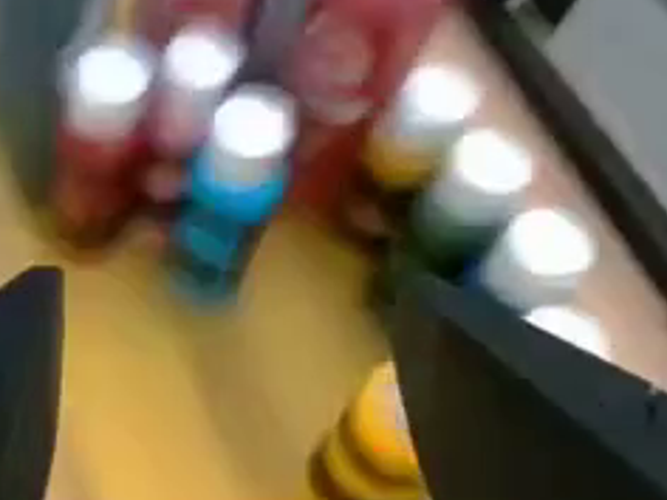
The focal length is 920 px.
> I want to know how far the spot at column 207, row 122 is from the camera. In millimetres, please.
Maybe 326 millimetres.
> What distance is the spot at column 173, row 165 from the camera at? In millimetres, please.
About 345 millimetres.
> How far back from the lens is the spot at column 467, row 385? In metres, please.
Roughly 0.093 metres.
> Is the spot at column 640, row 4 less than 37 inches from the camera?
no
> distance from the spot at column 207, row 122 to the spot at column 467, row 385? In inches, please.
Roughly 9.7 inches.
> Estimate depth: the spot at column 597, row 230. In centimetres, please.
About 47.6 centimetres from the camera.
